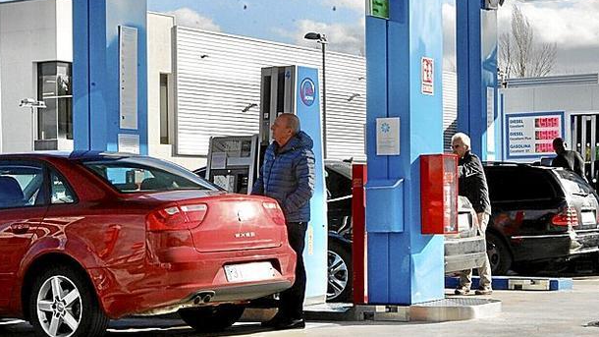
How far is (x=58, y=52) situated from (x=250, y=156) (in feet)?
112

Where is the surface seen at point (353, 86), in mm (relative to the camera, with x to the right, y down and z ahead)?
(2423, -3689, 58241)

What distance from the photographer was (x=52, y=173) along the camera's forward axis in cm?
949

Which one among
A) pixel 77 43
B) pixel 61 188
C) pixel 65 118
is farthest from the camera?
pixel 65 118

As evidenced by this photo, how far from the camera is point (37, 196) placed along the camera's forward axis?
31.0 feet

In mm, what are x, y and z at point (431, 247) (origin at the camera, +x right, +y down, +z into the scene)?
(1189, 707, 11558)

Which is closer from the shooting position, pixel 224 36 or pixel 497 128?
pixel 497 128

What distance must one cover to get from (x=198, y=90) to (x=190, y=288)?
41.9 m

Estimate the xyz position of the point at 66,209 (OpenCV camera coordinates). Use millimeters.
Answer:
(-1662, 294, 9181)

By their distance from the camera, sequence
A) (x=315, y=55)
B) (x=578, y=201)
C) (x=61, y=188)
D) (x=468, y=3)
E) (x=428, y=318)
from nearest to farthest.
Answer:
(x=61, y=188)
(x=428, y=318)
(x=578, y=201)
(x=468, y=3)
(x=315, y=55)

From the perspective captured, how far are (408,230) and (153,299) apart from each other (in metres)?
3.16

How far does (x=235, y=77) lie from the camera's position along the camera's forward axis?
52.3 metres

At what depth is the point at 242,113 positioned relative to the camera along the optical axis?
175ft

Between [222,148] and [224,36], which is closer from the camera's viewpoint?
[222,148]

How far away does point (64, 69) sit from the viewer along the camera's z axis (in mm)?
45861

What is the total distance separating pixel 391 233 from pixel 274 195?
1306 millimetres

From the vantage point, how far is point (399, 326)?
1074 cm

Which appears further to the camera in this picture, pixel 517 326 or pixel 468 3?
pixel 468 3

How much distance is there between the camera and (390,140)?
11354 millimetres

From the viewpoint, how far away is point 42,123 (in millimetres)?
46255

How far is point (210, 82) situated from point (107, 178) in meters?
41.8

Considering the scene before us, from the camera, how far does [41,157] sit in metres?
9.65

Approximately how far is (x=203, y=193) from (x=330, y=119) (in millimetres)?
46581
